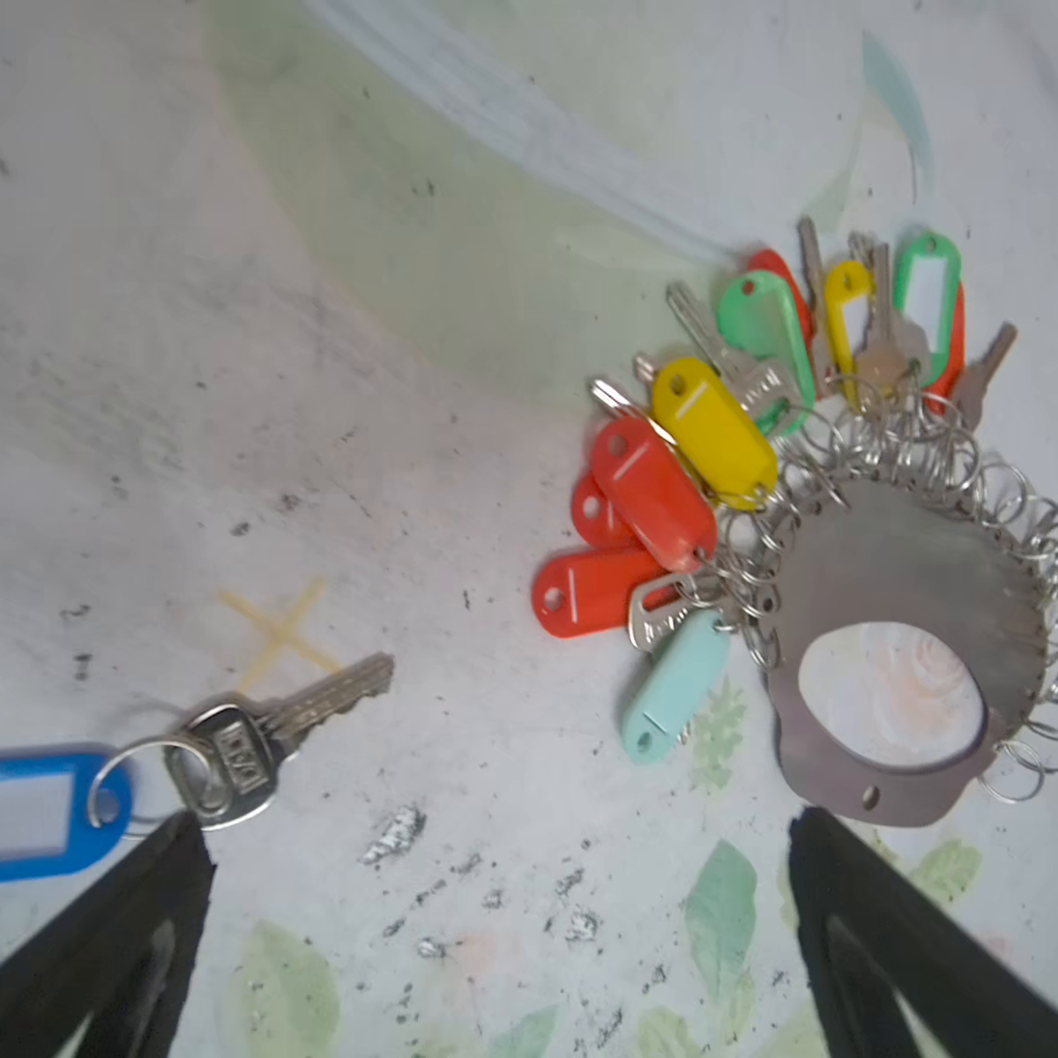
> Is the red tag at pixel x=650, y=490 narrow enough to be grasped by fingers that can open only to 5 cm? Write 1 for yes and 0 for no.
1
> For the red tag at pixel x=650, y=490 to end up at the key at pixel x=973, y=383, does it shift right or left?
right
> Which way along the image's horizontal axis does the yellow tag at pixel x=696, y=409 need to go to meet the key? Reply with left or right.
right
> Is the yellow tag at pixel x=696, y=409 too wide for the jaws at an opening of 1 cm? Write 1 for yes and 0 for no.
1
